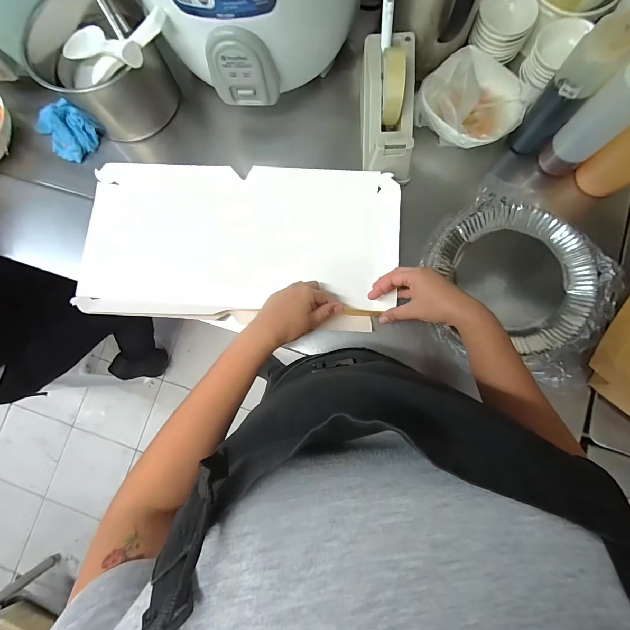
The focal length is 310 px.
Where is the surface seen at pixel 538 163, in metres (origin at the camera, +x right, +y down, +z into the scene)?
(0.380, -0.258, 0.521)

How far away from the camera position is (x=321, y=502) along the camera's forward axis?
16.3 cm

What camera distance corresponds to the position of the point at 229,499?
0.176m

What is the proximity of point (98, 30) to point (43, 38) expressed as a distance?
0.263 ft

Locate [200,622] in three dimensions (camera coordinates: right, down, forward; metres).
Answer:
(-0.052, 0.139, 0.138)

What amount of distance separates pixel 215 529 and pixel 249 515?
2.0 centimetres

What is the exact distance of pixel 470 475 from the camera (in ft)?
0.544

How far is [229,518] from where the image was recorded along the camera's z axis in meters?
0.165

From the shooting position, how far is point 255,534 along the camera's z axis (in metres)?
0.154

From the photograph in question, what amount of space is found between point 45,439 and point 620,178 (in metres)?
1.968

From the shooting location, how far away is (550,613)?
12.4 centimetres

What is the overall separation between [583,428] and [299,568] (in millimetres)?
519

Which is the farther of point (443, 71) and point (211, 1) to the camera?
point (443, 71)

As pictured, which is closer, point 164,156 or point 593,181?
point 593,181

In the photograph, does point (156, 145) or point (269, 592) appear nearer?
point (269, 592)

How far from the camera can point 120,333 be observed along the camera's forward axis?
101.3cm

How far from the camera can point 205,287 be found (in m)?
0.579

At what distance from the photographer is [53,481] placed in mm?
1311

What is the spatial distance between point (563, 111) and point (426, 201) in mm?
216

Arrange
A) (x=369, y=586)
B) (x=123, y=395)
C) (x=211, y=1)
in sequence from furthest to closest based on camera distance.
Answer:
(x=123, y=395) → (x=211, y=1) → (x=369, y=586)

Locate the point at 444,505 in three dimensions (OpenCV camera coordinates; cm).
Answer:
(6.6, 9.7, 15.6)

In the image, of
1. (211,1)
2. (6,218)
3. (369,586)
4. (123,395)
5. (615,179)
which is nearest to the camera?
(369,586)

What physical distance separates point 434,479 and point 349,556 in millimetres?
59
